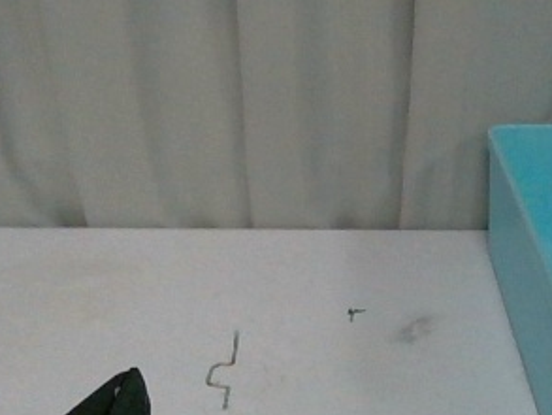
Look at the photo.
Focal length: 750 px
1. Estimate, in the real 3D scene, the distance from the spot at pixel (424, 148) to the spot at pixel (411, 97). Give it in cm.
4.6 cm
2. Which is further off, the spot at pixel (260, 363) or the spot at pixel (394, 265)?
the spot at pixel (394, 265)
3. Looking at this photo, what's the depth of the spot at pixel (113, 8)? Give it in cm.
51.7 cm
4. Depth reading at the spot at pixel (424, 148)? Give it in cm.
56.0 cm
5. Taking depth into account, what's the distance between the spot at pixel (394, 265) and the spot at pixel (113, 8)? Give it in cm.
27.0 cm
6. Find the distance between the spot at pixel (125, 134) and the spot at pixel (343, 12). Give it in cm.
18.9 cm
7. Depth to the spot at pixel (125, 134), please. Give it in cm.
58.0 cm
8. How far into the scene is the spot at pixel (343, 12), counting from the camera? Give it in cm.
51.1 cm
